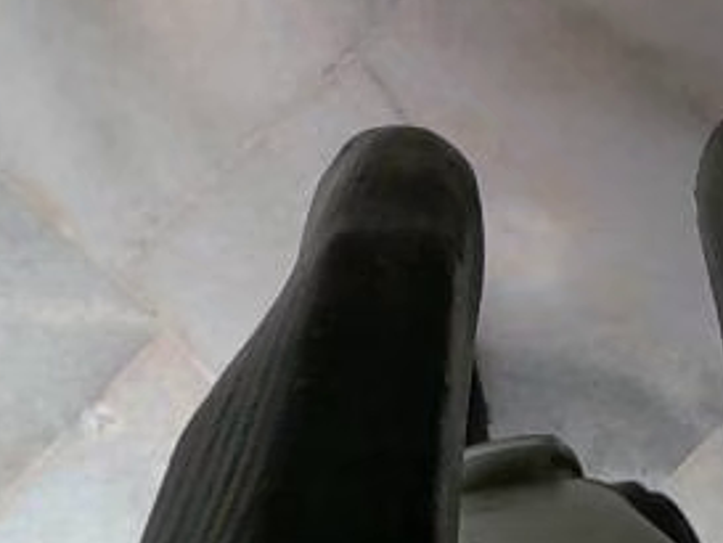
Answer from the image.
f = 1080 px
How far away from the viewer does the spot at (160, 313) sit, in mm?

Approximately 661 mm

the camera and the spot at (99, 207) more than 300 mm apart?

Yes

For this image, determine the depth of the spot at (189, 276). Use mm.

Approximately 658 mm

